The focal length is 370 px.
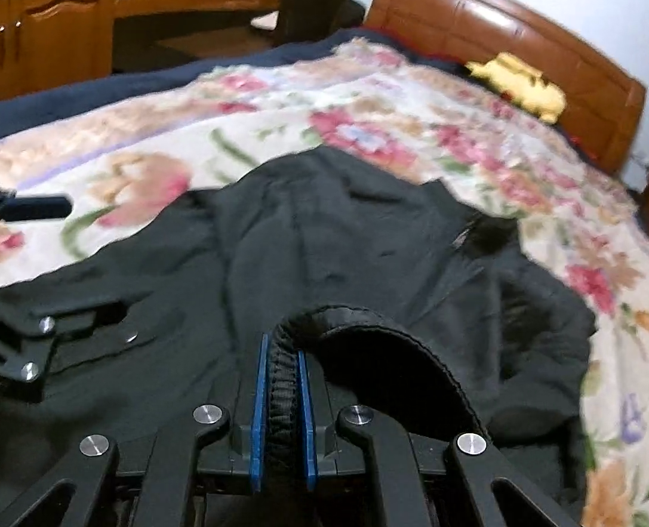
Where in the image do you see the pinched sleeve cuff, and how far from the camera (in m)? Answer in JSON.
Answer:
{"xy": [285, 375], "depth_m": 0.104}

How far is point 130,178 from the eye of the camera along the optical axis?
391 millimetres

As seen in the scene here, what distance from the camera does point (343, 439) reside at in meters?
0.08

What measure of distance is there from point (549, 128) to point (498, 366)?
136.2 cm

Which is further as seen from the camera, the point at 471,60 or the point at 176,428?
the point at 471,60

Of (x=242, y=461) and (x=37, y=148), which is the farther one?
(x=37, y=148)

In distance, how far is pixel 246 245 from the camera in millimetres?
324

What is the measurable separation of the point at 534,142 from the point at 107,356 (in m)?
1.36

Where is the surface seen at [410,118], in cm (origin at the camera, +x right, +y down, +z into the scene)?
(21.3, -34.5, 83.8)

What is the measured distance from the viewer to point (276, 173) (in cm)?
40.7

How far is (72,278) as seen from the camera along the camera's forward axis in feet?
0.81

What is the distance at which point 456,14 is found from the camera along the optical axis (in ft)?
4.45

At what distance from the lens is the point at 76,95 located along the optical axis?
50.6cm

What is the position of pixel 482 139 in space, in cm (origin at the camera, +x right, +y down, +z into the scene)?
(43.4, -32.5, 90.7)

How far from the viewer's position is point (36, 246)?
27.7cm

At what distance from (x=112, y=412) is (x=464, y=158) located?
774mm
